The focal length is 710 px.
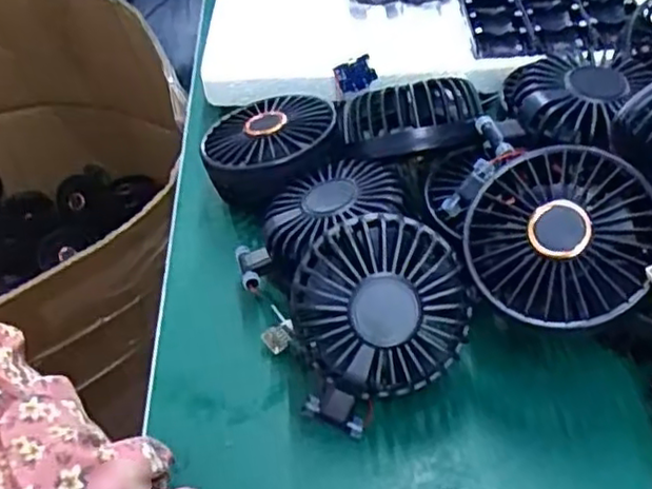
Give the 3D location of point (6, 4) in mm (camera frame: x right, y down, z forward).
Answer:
(-552, -415, 1239)

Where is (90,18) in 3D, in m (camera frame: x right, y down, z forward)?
(-0.393, -0.377, 1.190)

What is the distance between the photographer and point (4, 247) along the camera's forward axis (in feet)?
4.314

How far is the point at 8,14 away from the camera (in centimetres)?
125.2

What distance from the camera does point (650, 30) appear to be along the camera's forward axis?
1.602 feet

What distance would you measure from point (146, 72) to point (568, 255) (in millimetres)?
1027

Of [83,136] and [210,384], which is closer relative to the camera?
[210,384]

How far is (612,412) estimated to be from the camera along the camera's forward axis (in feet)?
1.121

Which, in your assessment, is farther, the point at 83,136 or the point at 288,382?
the point at 83,136

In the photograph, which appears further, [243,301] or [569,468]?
[243,301]

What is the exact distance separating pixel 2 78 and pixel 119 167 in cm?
26.5

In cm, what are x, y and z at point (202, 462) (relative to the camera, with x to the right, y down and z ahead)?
(-5.9, 10.5, 34.3)

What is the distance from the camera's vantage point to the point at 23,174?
1.434 m

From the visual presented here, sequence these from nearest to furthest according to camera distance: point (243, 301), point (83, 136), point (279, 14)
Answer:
point (243, 301)
point (279, 14)
point (83, 136)

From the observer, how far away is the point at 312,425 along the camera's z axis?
34.8cm

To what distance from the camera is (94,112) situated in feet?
4.477

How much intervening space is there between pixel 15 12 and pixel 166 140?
33.3 cm

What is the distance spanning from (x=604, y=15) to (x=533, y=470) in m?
0.413

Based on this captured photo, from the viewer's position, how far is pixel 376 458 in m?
0.336

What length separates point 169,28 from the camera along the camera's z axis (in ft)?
4.261

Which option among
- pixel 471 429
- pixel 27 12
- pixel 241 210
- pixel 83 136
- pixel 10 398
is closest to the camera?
pixel 10 398

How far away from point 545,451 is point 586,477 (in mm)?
21

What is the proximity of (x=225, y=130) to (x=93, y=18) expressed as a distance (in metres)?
0.833
